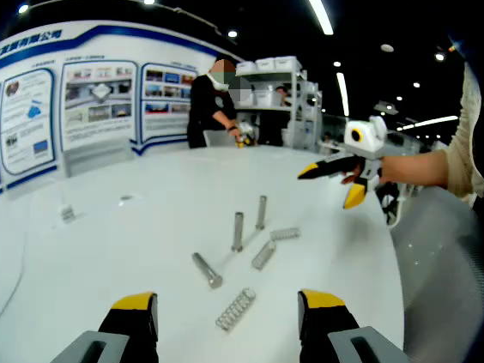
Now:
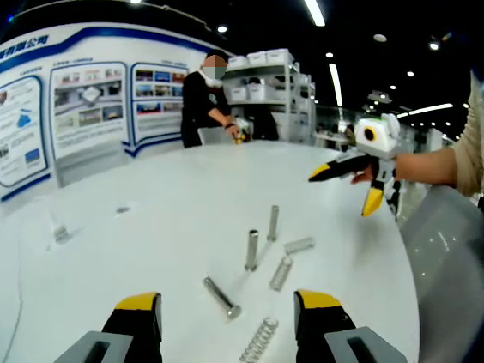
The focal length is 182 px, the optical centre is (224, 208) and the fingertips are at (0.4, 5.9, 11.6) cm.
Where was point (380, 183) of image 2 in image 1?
[364, 179]
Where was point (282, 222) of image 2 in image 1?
[271, 214]
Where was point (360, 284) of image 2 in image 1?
[343, 272]
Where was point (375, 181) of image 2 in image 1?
[359, 178]
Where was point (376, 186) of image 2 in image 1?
[359, 182]
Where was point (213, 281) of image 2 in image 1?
[200, 256]
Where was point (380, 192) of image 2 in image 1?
[363, 187]
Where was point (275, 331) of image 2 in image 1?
[252, 303]
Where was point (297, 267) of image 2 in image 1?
[281, 252]
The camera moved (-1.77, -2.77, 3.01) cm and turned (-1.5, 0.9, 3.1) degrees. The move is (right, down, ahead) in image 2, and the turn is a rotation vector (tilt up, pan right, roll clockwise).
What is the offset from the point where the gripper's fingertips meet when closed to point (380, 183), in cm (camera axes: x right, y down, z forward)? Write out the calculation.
In image 1: (364, 179)
Lens distortion: too large to triangulate
Depth by eye ≈ 19.9 cm
Right of the camera ≈ 23.7 cm
Down from the camera ≈ -3.8 cm
From the fingertips = (right, down, depth) − fingertips = (23.7, -3.8, 19.9) − (0.4, 5.9, 11.6) = (23.3, -9.7, 8.3) cm
Would closing now pinch that exact spot? no
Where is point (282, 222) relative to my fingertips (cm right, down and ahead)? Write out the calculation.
In image 1: (271, 214)
Lens distortion: small
Corrected for the turn = (271, 214) rotated by (1.5, -0.9, -3.1) degrees = (268, 207)
Shift in y = 207 − 222 = -15 px
Pixels from centre = 207 − 208 = -1 px
Depth = (focal length × move down − pixels from centre × move ahead) ÷ shift = (182 × (-2.77) − (-1) × 3.01) ÷ (-15) = (-504.14 − (-3.01)) ÷ (-15) = -501.13 ÷ (-15) = 33.4 cm
Right of the camera ≈ 11.1 cm
Down from the camera ≈ 2.7 cm
From the fingertips = (right, down, depth) − fingertips = (11.1, 2.7, 33.4) − (0.4, 5.9, 11.6) = (10.7, -3.2, 21.8) cm
Would closing now pinch that exact spot? no
